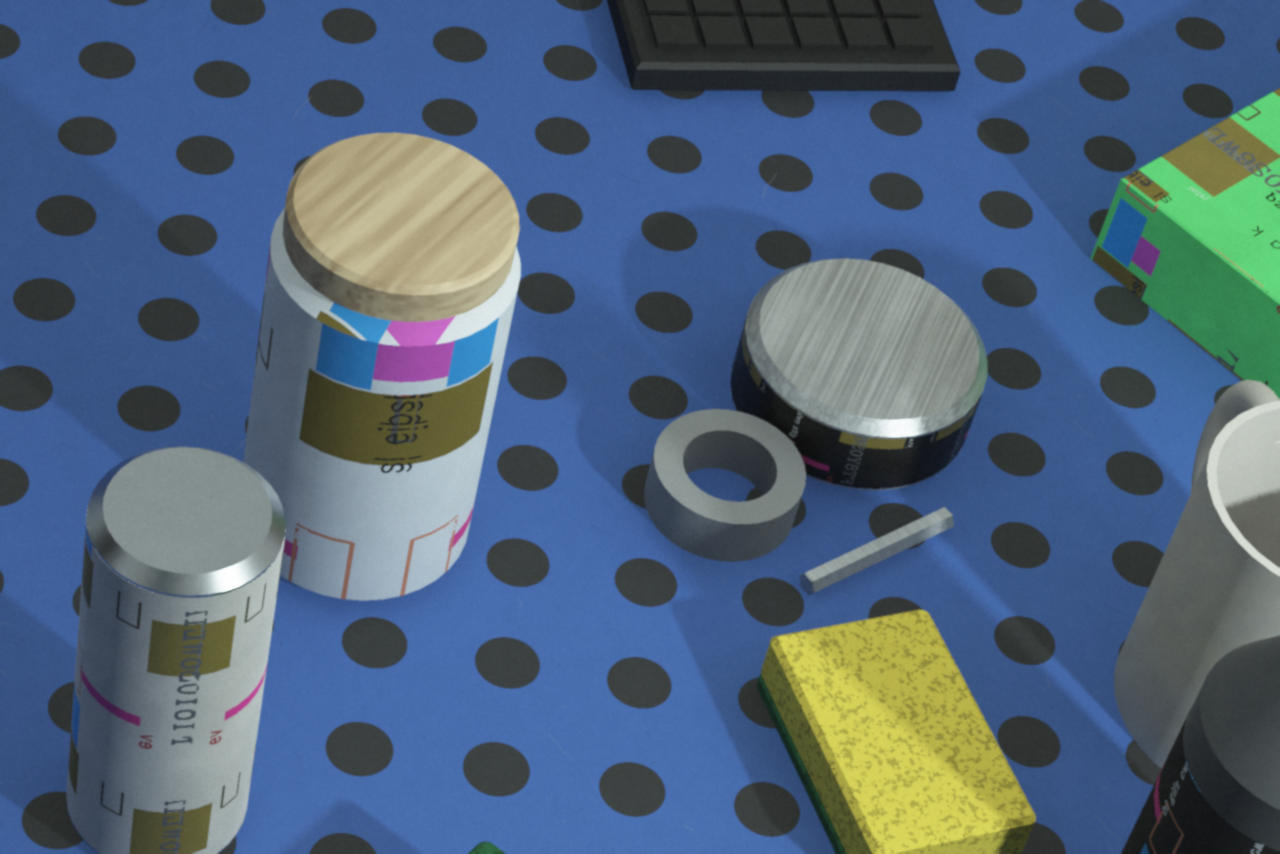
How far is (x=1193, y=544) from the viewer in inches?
38.48

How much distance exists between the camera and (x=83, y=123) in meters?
1.14

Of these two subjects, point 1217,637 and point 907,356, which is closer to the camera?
point 1217,637

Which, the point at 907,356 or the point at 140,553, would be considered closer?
the point at 140,553

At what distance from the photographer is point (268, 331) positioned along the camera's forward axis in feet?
3.12

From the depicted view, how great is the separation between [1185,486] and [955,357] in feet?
0.32

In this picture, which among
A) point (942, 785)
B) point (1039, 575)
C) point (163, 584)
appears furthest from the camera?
point (1039, 575)

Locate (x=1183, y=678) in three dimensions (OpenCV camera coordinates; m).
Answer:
(0.171, 0.079, 0.997)

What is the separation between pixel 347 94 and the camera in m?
1.18

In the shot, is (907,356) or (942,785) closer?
(942,785)

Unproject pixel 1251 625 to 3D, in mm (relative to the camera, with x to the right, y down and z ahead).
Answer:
(186, 60, 964)

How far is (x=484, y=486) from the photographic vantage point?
1.05 metres

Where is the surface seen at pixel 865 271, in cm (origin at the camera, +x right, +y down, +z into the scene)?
(7.9, -5.4, 110.7)

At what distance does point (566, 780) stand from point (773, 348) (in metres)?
0.18

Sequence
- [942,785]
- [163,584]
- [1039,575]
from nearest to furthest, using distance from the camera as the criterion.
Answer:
1. [163,584]
2. [942,785]
3. [1039,575]

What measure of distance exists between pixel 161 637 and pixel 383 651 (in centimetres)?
16.1

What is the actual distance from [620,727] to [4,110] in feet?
1.10

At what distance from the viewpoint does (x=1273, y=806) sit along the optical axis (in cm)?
87.3

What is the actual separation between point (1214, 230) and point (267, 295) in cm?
37.6

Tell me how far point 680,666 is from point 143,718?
0.21 m

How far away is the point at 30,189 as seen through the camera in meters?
1.11

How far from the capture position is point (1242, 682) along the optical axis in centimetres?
88.5

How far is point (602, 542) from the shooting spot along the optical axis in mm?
1047
